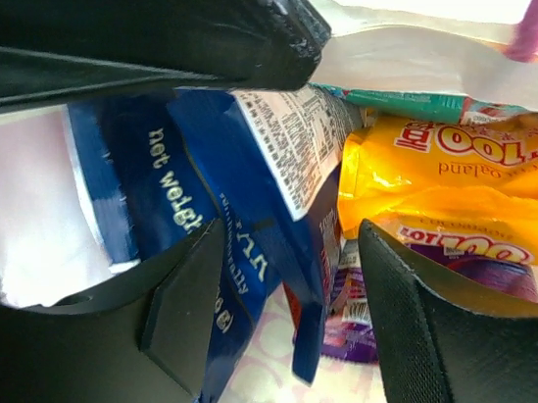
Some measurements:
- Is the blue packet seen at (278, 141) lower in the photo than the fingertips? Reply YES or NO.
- NO
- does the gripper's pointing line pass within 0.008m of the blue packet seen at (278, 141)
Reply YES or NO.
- NO
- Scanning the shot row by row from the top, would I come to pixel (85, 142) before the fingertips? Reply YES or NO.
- YES
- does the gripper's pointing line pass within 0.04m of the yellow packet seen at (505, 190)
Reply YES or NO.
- NO
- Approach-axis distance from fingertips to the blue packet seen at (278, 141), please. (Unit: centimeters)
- 2.5cm
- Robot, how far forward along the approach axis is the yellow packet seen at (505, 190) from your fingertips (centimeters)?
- 2.3cm
